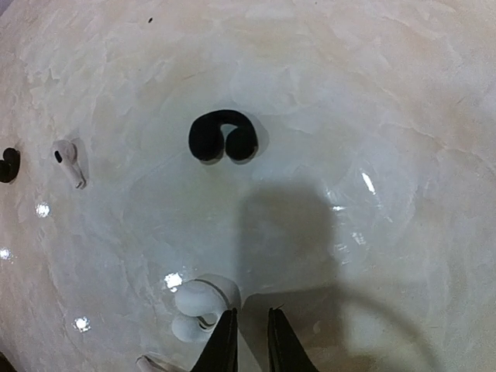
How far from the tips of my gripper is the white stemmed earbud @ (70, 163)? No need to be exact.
Distance is 12 cm.
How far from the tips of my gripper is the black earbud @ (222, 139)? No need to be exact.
Distance is 7 cm.
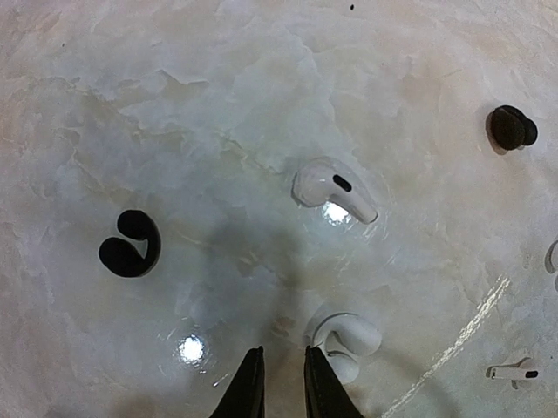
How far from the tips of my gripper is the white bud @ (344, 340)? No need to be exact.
Distance is 3 cm.
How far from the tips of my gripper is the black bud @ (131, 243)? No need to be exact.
Distance is 8 cm.
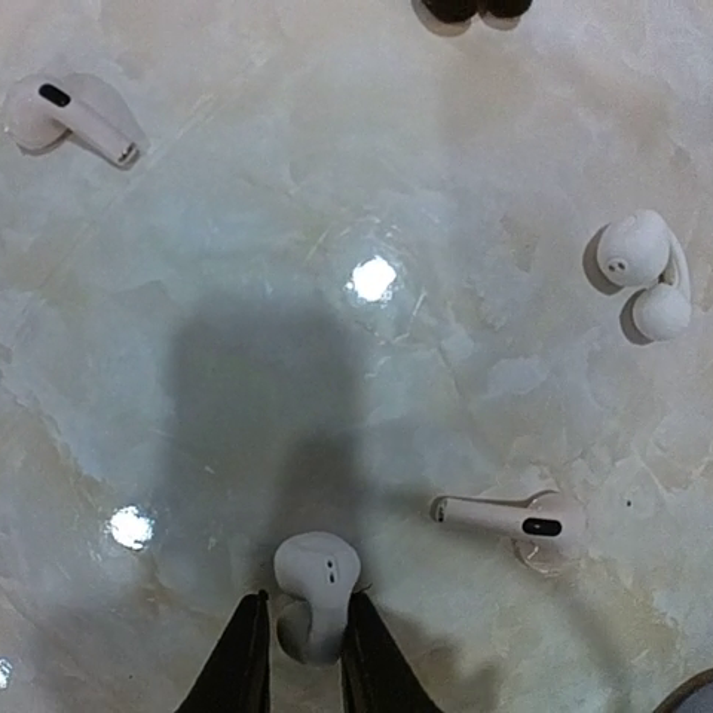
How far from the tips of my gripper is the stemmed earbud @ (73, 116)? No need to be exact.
Distance is 11 cm.
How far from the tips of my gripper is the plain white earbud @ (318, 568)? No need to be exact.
Distance is 1 cm.
